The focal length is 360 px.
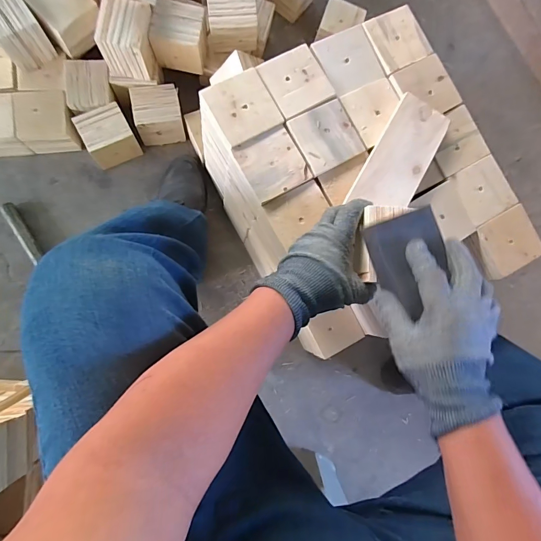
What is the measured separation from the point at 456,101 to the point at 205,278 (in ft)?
1.870

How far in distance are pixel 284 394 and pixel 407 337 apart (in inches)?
19.43

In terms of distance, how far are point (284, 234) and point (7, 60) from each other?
0.690 meters

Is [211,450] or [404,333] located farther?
[404,333]

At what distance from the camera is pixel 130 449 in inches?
8.88

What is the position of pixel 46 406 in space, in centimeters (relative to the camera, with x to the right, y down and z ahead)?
(-17.8, 10.9, 28.8)

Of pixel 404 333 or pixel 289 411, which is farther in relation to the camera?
pixel 289 411

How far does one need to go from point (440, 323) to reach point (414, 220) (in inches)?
4.82

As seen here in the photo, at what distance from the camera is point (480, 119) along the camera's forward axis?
3.073 ft

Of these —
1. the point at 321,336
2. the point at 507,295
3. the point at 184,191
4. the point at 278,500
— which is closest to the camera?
the point at 278,500

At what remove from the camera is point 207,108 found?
52.9 cm

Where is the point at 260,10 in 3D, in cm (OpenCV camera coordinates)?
(-2.0, -55.7, 78.7)

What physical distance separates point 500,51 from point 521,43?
8.2 centimetres

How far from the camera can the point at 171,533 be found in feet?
0.713

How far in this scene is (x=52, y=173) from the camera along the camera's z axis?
0.793 metres

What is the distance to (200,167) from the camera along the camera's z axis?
0.793 m

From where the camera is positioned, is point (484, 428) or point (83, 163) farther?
point (83, 163)

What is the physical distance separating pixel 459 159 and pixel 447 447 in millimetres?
447

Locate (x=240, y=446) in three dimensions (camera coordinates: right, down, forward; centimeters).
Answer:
(-2.9, 17.6, 35.5)

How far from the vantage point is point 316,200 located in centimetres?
53.0

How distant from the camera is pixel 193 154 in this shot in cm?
82.7

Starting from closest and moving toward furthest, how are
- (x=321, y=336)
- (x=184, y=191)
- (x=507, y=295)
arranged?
(x=321, y=336), (x=184, y=191), (x=507, y=295)

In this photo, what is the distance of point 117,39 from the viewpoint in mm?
653
